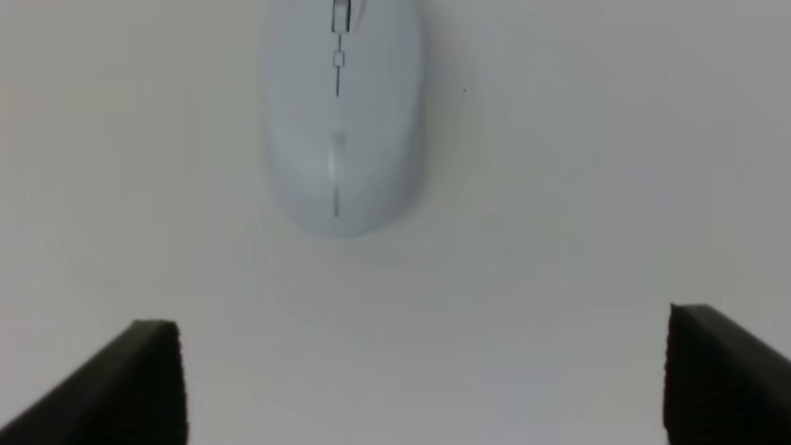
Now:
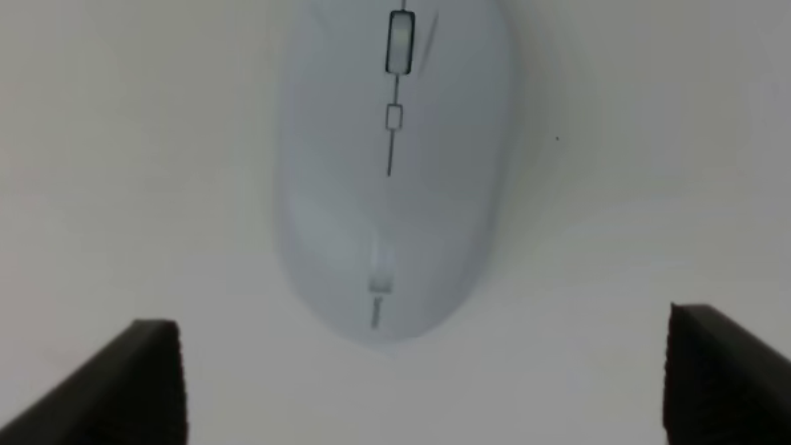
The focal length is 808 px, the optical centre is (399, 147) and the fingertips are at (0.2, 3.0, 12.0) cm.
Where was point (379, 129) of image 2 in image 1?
[329, 67]
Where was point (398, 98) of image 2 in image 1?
[341, 47]
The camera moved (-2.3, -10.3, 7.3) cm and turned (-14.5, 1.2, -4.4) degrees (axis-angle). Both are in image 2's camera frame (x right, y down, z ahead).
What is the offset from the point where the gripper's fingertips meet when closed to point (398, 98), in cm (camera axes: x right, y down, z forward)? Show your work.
Match in image 1: (341, 47)
Lens distortion: small
Corrected for the turn = (341, 47) rotated by (14.5, -1.2, 4.4) degrees = (336, -178)
Shift in y = -178 - 98 = -276 px
Pixels from centre = -178 - 147 = -325 px
Depth = (focal length * move down - pixels from centre * move ahead) / shift = (808 * (-10.3) - (-325) * 7.3) / (-276) = (-8322.4 - (-2372.5)) / (-276) = -5949.9 / (-276) = 21.6 cm
Right of the camera = (x - centre x) * depth / focal length = (398 - 399) * 21.6 / 808 = 0.0 cm
Down from the camera = (y - centre y) * depth / focal length = (98 - 147) * 21.6 / 808 = -1.3 cm
From the fingertips = (right, down, depth) - fingertips = (0.0, -1.3, 21.6) - (0.2, 3.0, 12.0) = (-0.2, -4.3, 9.6) cm
If I closed now, would that point be between the fingertips? no
